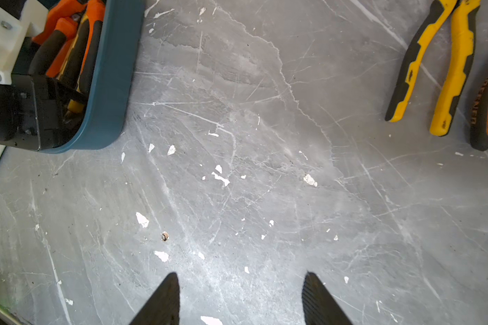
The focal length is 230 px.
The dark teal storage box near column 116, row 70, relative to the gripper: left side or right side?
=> Left.
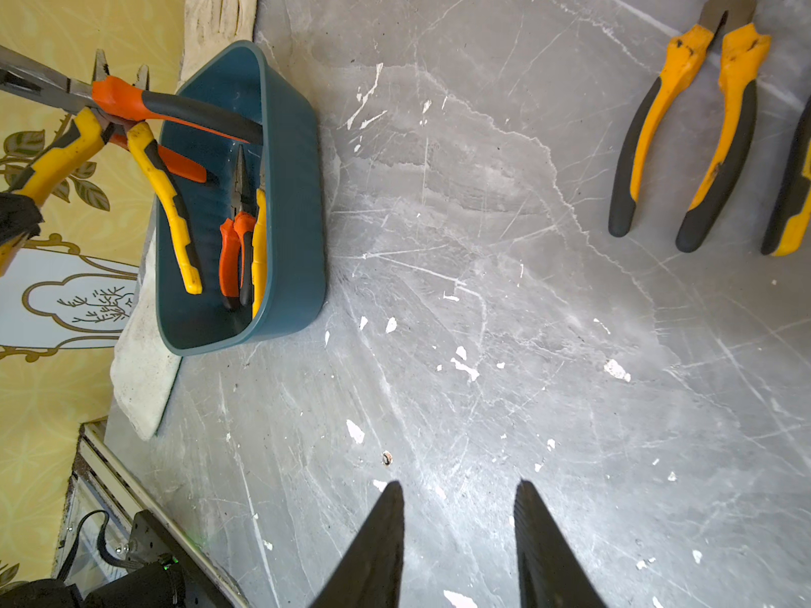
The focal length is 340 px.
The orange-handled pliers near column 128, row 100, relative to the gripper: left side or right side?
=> Left.
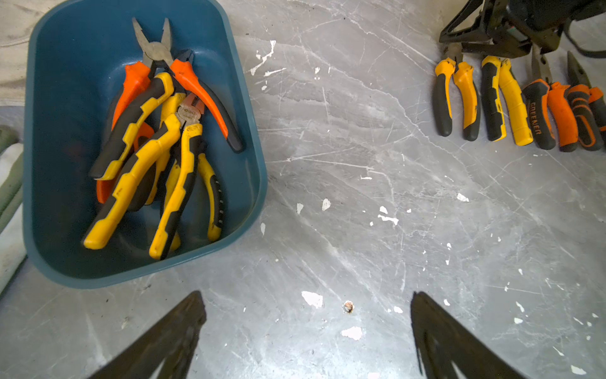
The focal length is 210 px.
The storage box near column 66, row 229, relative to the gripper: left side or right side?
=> Left.
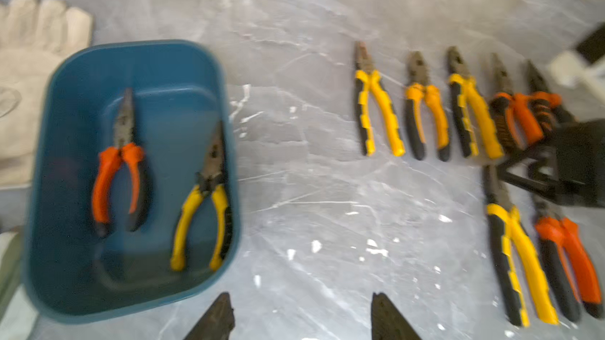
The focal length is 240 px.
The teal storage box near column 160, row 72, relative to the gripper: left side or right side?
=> Left.
